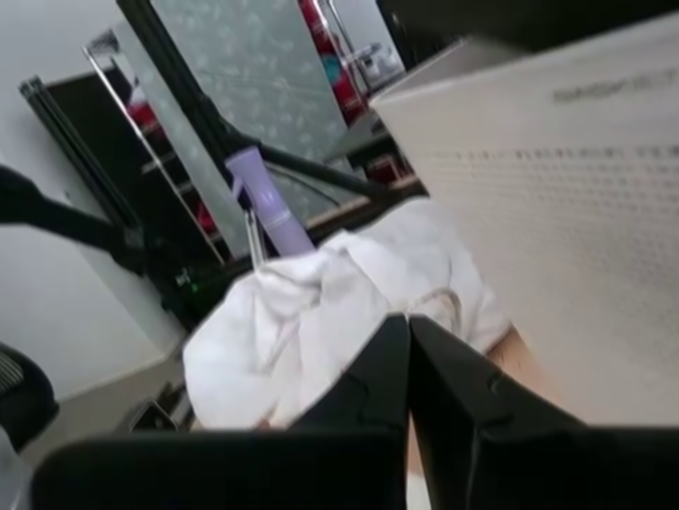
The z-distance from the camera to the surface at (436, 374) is 7cm.
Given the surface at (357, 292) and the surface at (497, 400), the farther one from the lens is the surface at (357, 292).
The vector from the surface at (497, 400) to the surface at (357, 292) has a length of 33cm.
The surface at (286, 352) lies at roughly 42cm from the camera.
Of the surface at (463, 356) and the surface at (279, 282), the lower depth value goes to the surface at (463, 356).
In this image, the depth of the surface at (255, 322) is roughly 45cm.
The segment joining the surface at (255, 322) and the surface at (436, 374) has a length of 39cm.
